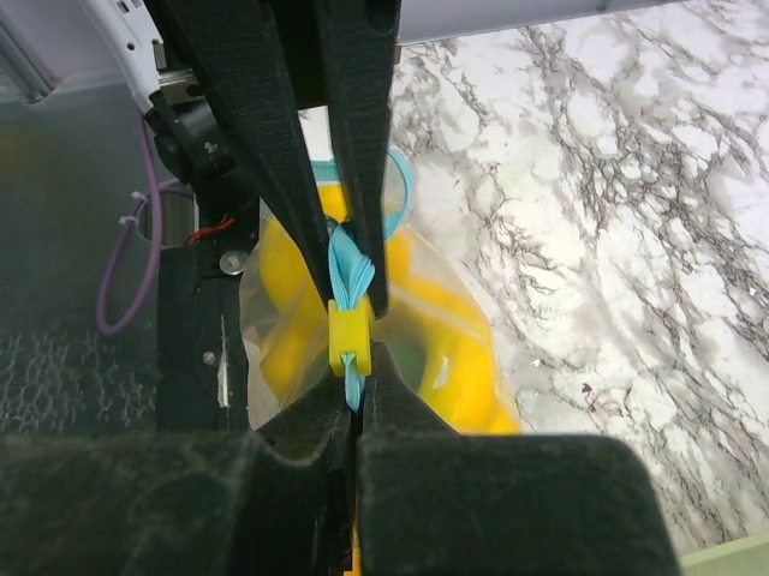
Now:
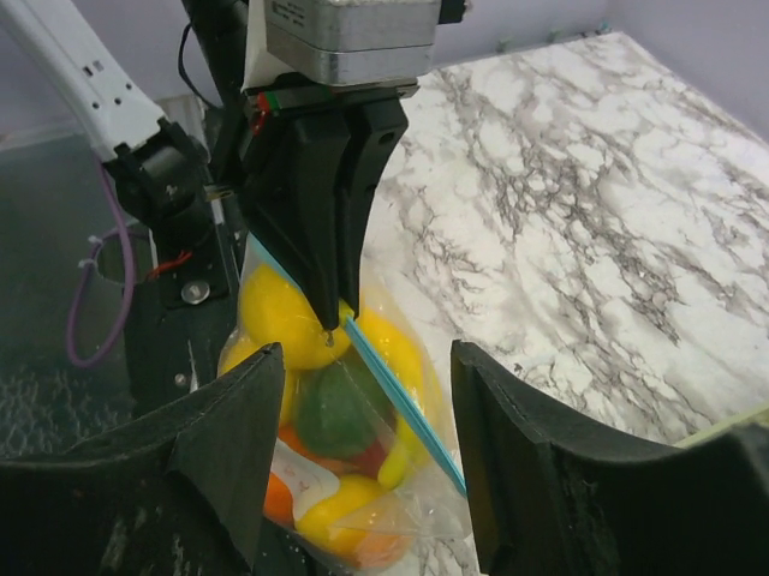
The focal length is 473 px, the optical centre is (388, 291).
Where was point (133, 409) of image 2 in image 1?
[159, 384]
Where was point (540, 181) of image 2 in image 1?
[635, 168]
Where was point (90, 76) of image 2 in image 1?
[126, 12]
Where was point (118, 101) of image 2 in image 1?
[155, 42]
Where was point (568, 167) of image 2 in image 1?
[672, 153]
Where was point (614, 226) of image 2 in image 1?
[723, 229]
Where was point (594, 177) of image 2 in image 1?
[703, 167]
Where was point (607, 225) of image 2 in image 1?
[714, 226]
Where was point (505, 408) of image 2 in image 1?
on the gripper
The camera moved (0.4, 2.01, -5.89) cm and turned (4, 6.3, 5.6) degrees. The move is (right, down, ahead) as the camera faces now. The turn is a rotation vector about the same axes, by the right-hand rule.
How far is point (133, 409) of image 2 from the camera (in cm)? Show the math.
Match in image 1: (159, 384)
Lens distortion: small
Corrected for the turn = (159, 384) rotated by (-4, -6.3, -5.6) degrees = (99, 452)
Shift in y = 452 - 409 = 43 px
Pixels from centre = 452 - 291 = 161 px
Depth = (focal length * move down - pixels from centre * move ahead) / shift = (473 * 2.01 - 161 * (-5.89)) / 43 = (950.73 - (-948.29)) / 43 = 1899.02 / 43 = 44.2 cm
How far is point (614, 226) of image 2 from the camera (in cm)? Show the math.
Match in image 1: (723, 229)
Lens distortion: small
Corrected for the turn = (723, 229) rotated by (-4, -6.3, -5.6) degrees = (643, 238)
Shift in x = 643 - 614 = 29 px
Pixels from centre = 643 - 388 = 255 px
Depth = (focal length * move right - pixels from centre * move ahead) / shift = (473 * 0.4 - 255 * (-5.89)) / 29 = (189.2 - (-1501.95)) / 29 = 1691.15 / 29 = 58.3 cm
